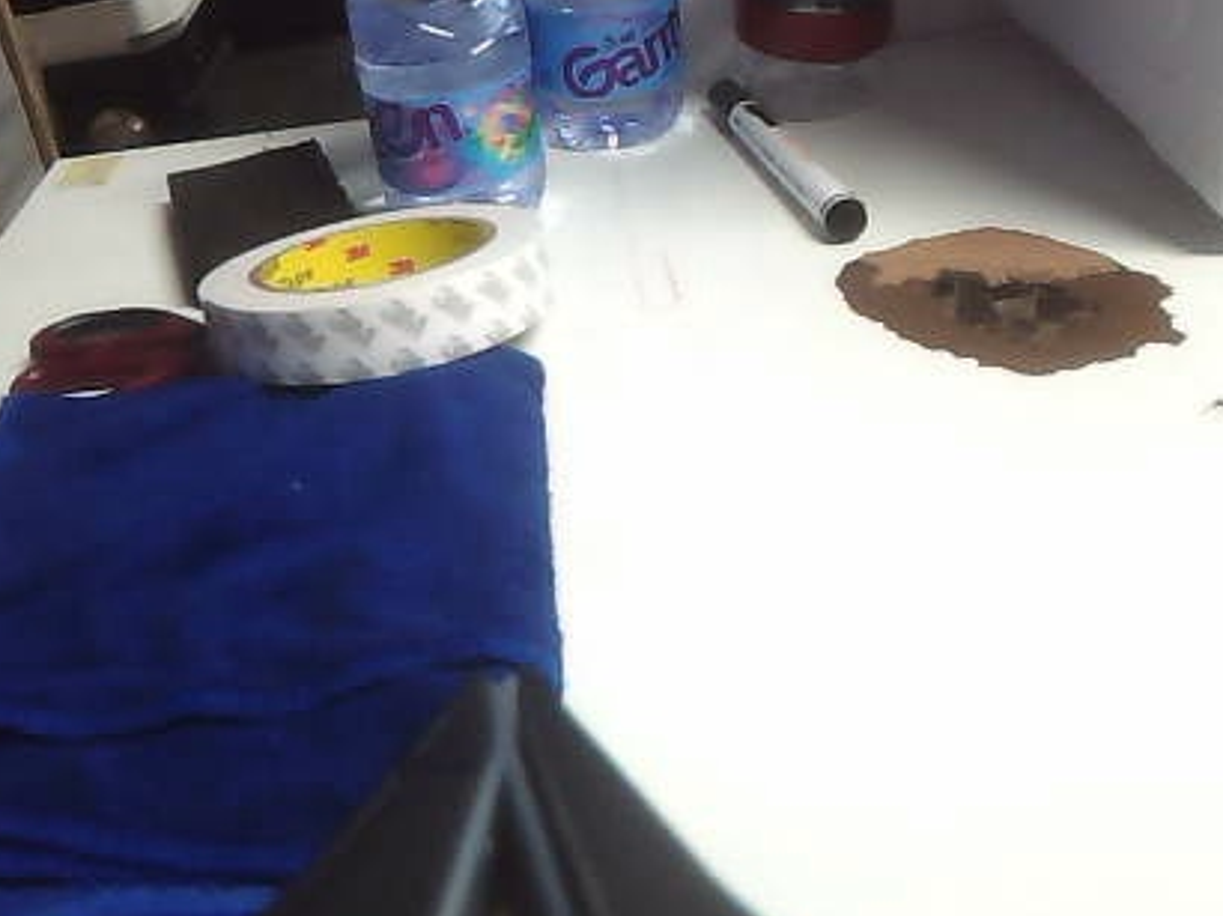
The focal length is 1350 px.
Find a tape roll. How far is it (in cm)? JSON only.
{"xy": [389, 293], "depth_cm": 40.6}
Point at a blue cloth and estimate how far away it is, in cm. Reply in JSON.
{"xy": [31, 741], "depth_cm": 30.8}
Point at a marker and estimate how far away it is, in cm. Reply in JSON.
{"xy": [839, 213], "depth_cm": 48.4}
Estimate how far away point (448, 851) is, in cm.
7.4
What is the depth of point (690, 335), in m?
0.445
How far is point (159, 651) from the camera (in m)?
0.324
